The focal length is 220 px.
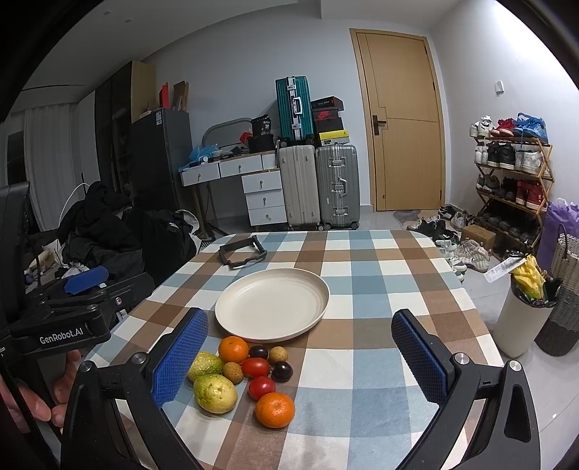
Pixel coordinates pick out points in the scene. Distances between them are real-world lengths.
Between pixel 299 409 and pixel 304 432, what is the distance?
0.103 feet

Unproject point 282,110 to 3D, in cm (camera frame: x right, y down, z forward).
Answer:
(-15.1, -118.1, 160.8)

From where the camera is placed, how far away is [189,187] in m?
2.09

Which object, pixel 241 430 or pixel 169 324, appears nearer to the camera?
pixel 241 430

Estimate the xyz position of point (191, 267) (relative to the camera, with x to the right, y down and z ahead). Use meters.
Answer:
(-0.303, 0.048, 0.567)

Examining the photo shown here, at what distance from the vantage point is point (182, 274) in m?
0.54

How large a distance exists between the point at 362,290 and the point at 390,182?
2.18 meters

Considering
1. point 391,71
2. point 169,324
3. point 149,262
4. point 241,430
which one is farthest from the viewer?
point 391,71

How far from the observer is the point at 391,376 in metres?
0.23

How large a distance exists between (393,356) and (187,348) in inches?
10.36

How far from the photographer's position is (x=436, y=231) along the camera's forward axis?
1533 millimetres

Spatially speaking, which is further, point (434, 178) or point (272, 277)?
point (434, 178)

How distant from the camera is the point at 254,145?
1.78 metres

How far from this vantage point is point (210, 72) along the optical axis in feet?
5.80

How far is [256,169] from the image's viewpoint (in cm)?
181.3

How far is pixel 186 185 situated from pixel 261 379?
207.5 centimetres

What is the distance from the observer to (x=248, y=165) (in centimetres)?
179.7

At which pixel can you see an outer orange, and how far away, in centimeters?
(275, 409), 17.8 centimeters
